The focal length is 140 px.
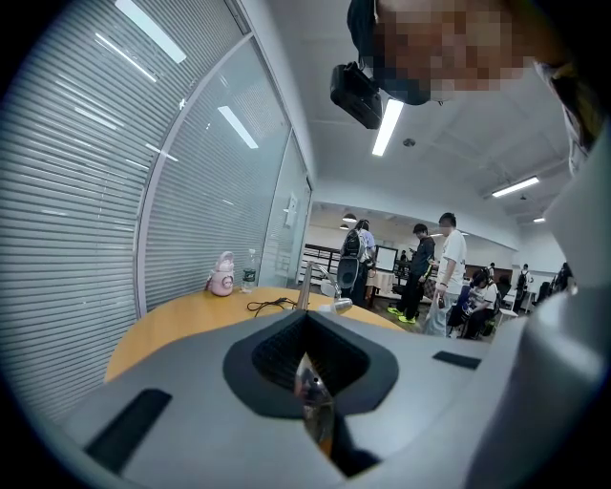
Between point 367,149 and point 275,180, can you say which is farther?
point 367,149

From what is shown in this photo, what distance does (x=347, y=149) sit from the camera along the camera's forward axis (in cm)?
322.8

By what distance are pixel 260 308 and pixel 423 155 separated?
452.3 cm

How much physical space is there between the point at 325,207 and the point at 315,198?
4.062 ft

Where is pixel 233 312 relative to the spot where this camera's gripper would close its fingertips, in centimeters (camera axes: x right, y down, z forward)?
(-28.5, 21.7, 37.5)

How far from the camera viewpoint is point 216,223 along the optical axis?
2.501ft

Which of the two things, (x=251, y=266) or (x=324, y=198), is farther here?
(x=324, y=198)

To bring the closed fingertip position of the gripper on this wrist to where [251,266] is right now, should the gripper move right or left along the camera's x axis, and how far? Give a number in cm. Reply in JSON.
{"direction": "left", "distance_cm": 29.3}

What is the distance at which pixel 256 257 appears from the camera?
1.331 m

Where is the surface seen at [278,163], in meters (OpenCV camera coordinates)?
(-0.288, -0.823, 1.383)

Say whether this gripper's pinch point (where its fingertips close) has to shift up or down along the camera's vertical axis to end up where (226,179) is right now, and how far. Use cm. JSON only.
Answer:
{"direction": "up", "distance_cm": 43.6}

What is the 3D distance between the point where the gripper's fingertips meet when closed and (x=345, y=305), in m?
0.390

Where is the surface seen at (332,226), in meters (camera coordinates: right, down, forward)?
(0.897, -0.518, 4.727)

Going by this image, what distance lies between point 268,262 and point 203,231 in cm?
100.0

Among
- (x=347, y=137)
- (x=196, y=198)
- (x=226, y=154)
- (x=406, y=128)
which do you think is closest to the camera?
(x=196, y=198)

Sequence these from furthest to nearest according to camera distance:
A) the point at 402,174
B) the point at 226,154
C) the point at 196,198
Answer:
1. the point at 402,174
2. the point at 226,154
3. the point at 196,198

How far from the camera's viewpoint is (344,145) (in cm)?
310.5

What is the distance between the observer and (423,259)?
1.939 metres

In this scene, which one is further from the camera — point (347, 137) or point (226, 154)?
point (347, 137)

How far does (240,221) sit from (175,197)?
1.703 feet

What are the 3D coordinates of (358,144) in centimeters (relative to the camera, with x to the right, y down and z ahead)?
(127.0, -236.0, 296.9)

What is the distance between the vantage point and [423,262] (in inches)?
76.00

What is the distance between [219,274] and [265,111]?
49.61 inches

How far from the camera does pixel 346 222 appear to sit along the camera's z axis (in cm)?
468.6

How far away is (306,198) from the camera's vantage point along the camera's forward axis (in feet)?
9.956

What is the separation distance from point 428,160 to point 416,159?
0.335m

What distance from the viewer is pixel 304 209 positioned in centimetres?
301.0
